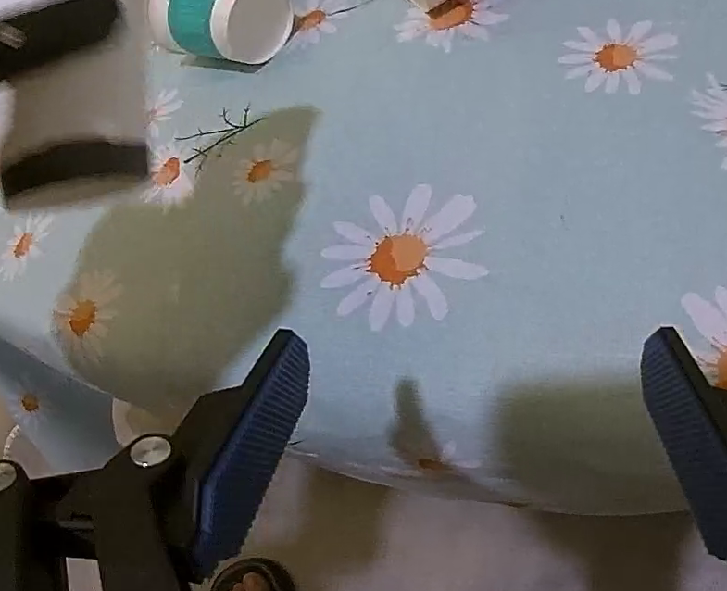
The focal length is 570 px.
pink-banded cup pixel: pink-banded cup not visible
nearer item, pixel (x=6, y=165) vs the daisy tablecloth @ (x=570, y=157): pixel (x=6, y=165)
teal cup (x, y): (x=219, y=8)
pixel (x=58, y=196)–pixel (x=346, y=93) distance (cm): 17.6
